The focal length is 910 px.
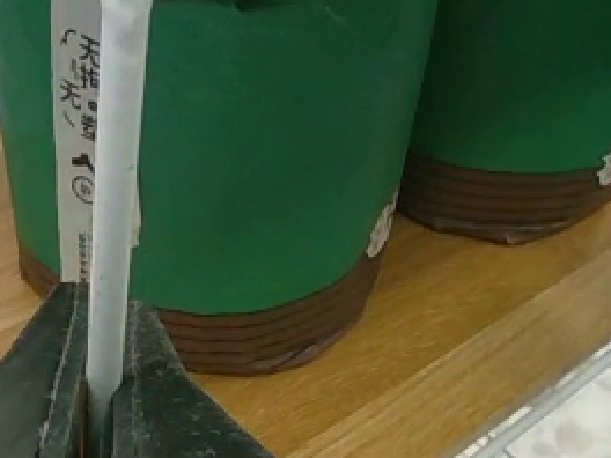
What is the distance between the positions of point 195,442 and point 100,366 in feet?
0.071

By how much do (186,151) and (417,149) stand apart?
12.1 cm

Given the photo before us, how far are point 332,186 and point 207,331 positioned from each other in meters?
0.050

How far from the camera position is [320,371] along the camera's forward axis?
0.837ft

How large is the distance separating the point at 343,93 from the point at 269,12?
32 millimetres

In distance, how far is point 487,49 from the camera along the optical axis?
10.90 inches

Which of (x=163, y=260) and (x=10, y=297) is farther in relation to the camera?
(x=10, y=297)

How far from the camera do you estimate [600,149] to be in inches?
12.00

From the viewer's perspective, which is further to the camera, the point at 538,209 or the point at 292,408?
the point at 538,209

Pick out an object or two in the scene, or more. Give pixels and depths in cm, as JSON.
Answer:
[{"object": "green roll", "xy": [216, 156], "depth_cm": 20.0}]

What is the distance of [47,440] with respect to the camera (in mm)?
85

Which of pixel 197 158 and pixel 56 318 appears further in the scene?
pixel 197 158

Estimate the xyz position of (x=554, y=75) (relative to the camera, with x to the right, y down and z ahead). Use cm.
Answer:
(7.1, -4.5, 27.9)

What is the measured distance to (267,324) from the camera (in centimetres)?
23.8

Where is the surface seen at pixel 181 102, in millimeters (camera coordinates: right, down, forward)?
(-27, -27, 192)

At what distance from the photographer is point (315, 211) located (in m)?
0.224

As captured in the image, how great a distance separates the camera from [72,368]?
0.353 feet

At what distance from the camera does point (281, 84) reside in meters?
0.194
